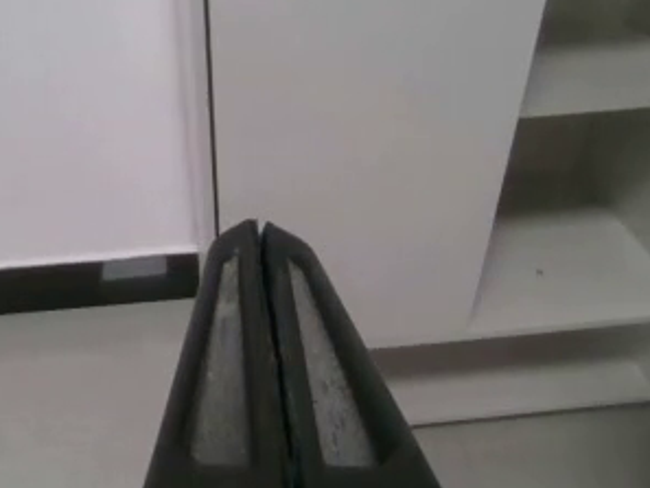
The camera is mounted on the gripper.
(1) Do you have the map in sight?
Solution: Nope.
(2) Locate the cabinet with one point.
Solution: x=379, y=95
(3) Range to the spot at x=134, y=443?
Solution: Approx. 26.6 inches.
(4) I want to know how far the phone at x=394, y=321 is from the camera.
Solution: No phone in this image.
